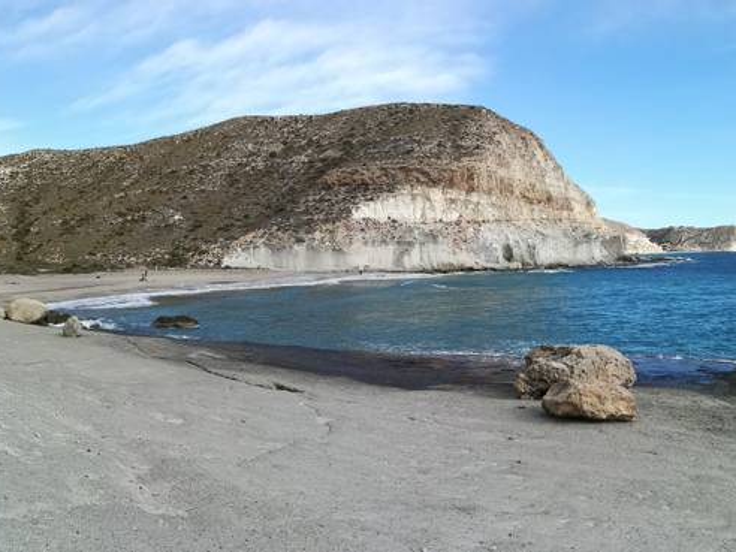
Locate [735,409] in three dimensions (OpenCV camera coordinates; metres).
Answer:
(6.26, 2.27, 11.65)

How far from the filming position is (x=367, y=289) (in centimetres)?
4347

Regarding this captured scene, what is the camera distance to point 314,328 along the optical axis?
24289mm

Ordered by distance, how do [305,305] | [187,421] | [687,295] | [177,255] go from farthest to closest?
[177,255] → [687,295] → [305,305] → [187,421]

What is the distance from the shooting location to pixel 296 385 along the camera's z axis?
12.9 m

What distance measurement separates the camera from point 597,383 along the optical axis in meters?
10.7

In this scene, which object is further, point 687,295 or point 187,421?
point 687,295

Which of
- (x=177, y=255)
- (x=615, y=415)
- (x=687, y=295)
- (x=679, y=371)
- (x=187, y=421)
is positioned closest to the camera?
(x=187, y=421)

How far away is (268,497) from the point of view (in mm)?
5739

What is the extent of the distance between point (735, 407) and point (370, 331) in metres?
13.3

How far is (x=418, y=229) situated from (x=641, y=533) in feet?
208

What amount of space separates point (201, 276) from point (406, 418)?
149 ft

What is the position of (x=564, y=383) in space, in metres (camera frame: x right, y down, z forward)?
(3.13, 1.71, 10.87)

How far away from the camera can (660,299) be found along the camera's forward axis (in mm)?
37482

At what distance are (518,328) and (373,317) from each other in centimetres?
602

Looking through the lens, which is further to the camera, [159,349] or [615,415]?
[159,349]

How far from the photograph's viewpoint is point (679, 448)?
28.7 feet

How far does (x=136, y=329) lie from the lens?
2303 cm

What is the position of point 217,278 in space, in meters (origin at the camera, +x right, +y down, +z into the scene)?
(-11.10, 0.21, 50.20)

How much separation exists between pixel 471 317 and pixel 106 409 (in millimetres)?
20602

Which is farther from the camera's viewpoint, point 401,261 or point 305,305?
point 401,261

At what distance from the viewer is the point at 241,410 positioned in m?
9.45

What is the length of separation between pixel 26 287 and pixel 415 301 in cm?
2276
